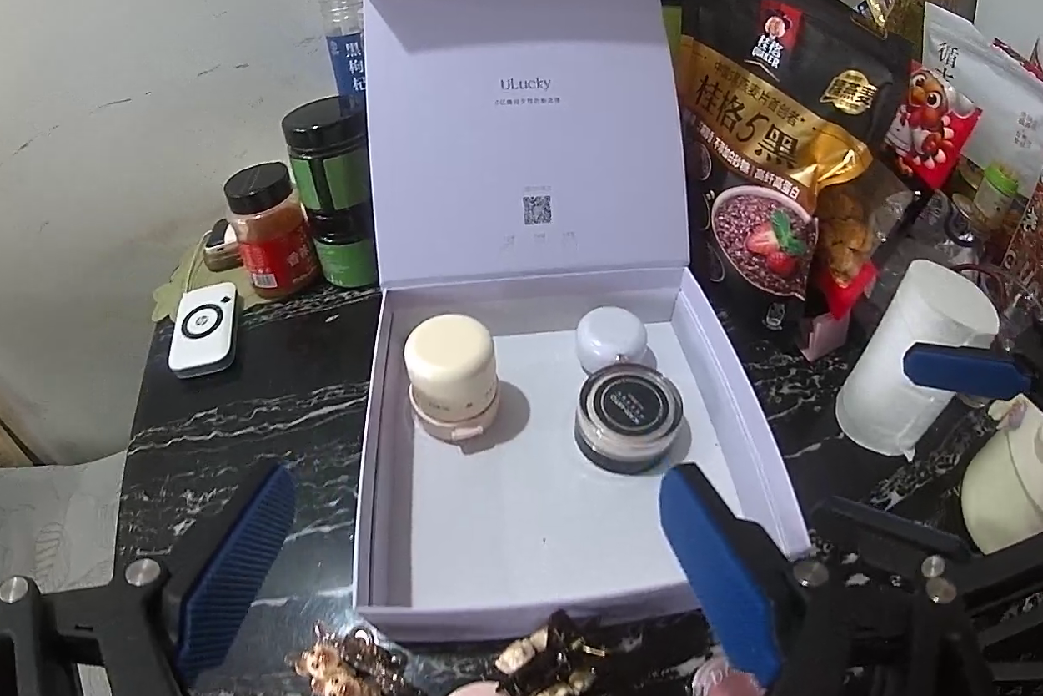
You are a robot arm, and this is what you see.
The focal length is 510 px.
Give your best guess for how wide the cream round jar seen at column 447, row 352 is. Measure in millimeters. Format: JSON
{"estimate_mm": 51}

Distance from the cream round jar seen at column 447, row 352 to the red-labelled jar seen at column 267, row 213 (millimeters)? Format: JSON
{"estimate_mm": 212}

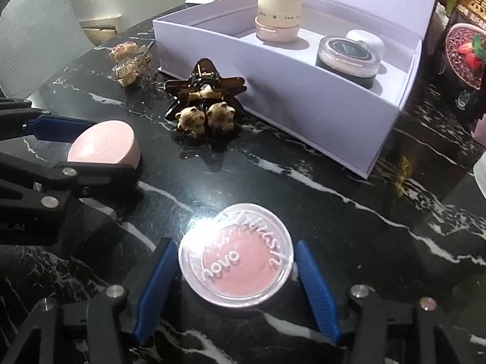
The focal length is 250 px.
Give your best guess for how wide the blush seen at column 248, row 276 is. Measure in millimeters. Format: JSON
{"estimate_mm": 33}

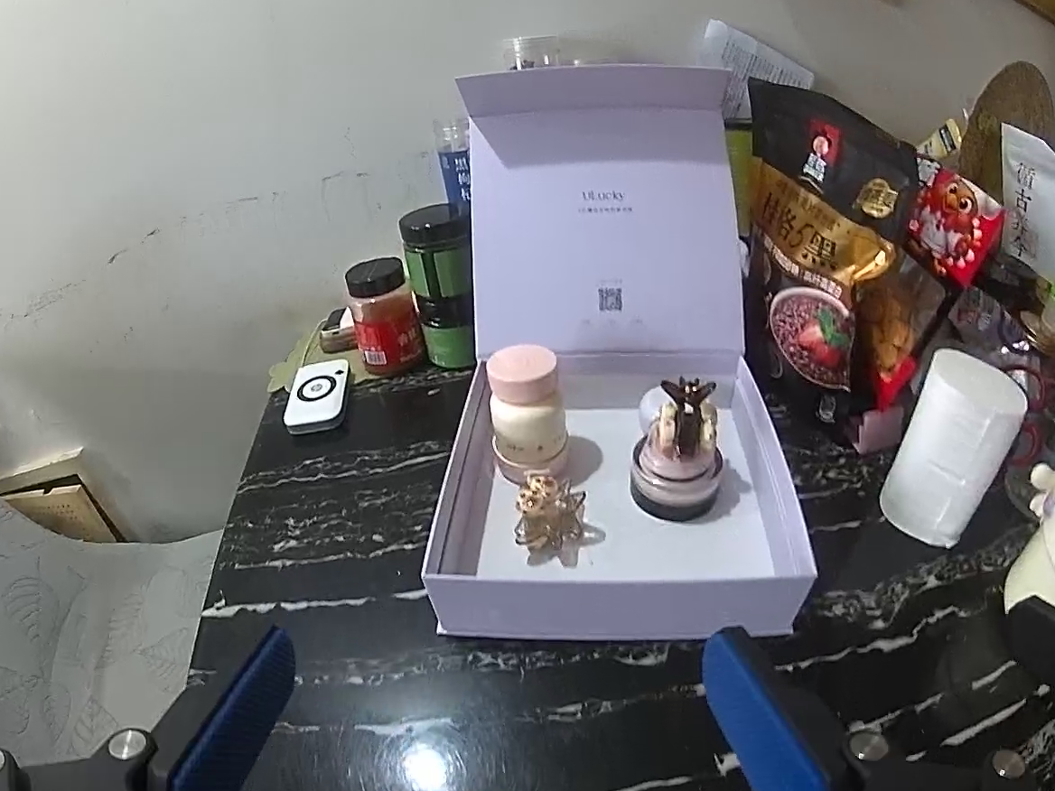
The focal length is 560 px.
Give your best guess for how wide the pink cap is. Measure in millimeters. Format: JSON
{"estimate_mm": 47}

